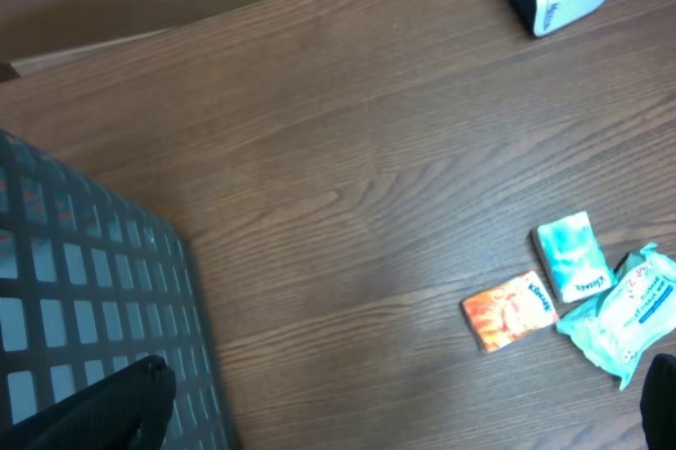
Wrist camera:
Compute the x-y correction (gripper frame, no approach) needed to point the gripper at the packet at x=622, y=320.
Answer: right 20.2 cm; down 16.0 cm
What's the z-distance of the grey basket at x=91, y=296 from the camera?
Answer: 25.4 cm
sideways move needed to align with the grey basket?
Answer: left 18.6 cm
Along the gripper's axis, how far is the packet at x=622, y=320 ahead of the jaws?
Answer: 22.6 cm
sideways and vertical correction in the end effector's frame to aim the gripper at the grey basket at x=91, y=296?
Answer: left 18.6 cm; down 7.5 cm
